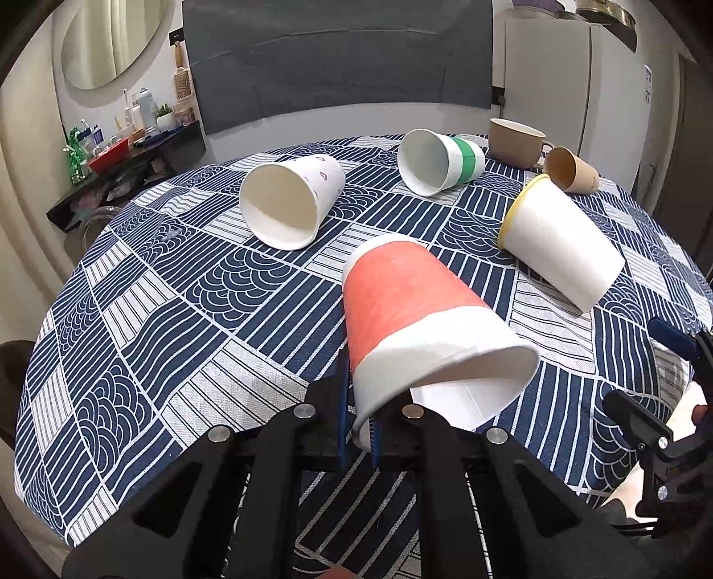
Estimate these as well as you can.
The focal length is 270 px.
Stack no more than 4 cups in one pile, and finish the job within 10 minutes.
Question: Which is closer to the camera if you compare the spot at (258,88) and the spot at (336,327)?
Answer: The spot at (336,327)

Question: Give the depth of the orange-and-white paper cup at (415,312) relative to the camera. No need to be exact.
Answer: 0.09m

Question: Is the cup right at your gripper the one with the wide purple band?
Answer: No, its band is coral.

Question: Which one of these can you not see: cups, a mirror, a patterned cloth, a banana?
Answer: Banana

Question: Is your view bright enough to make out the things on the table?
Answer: Yes, the scene is brightly lit and the things on the table are easy to see.

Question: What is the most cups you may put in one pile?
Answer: 4 cups

Question: how far the orange-and-white paper cup at (415,312) from the green-banded cup at (439,163)
No need to be exact.
Answer: 0.24m

